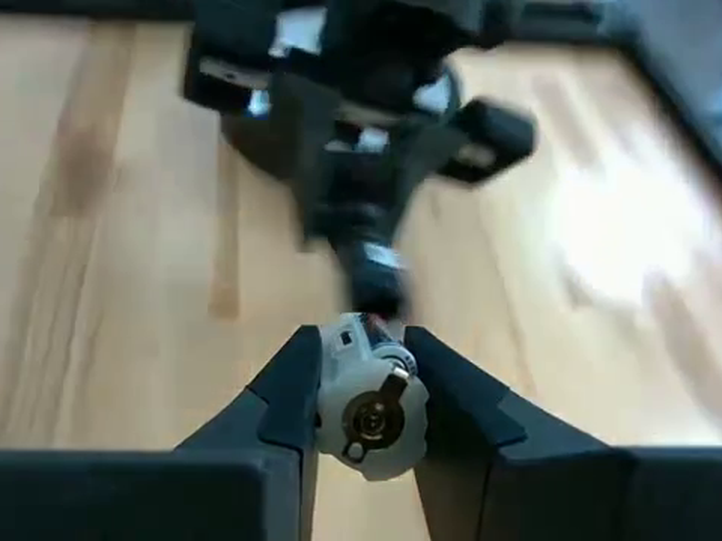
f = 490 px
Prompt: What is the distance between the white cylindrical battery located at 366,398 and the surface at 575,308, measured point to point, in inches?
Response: 12.3 inches

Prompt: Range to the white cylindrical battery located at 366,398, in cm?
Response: 8.2 centimetres

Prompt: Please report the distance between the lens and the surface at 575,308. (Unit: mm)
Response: 356 millimetres

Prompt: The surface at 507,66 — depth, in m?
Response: 0.510 metres

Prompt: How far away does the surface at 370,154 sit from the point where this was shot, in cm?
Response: 25.2 centimetres

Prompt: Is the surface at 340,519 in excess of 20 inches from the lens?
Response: No

